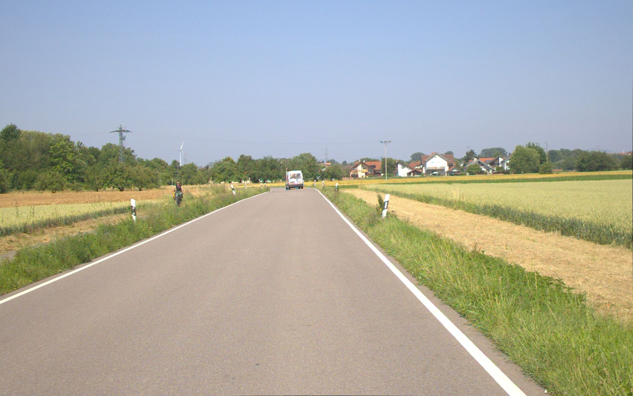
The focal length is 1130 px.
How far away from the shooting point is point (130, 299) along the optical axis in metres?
14.5

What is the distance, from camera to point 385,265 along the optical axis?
19.3m

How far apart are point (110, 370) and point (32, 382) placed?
26.4 inches

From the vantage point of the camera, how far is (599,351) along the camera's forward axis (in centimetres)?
812

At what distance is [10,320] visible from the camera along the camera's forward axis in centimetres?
1295

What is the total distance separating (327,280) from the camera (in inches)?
652

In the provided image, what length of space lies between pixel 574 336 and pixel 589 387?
1.38 metres

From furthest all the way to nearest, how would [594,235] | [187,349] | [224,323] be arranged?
1. [594,235]
2. [224,323]
3. [187,349]

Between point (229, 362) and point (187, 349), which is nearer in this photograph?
point (229, 362)

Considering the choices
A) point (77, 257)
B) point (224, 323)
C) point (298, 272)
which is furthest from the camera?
point (77, 257)

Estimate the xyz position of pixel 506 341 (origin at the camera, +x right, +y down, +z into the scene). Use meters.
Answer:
(1.74, 1.33, 10.24)

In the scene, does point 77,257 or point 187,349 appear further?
point 77,257

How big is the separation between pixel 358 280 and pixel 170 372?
26.0 feet

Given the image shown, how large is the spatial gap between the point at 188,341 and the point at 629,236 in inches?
795

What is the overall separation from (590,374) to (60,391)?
3800 millimetres

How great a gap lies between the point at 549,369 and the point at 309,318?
14.0 ft

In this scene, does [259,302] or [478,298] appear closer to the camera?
[478,298]

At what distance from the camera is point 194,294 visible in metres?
14.7

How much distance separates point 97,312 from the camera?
1329cm

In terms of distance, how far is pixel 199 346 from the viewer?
33.5 ft

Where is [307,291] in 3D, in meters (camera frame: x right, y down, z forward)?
(-0.09, 1.28, 14.91)

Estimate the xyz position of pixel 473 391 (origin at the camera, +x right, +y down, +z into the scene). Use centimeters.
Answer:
(115, 141, 816)

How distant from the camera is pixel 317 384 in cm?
837
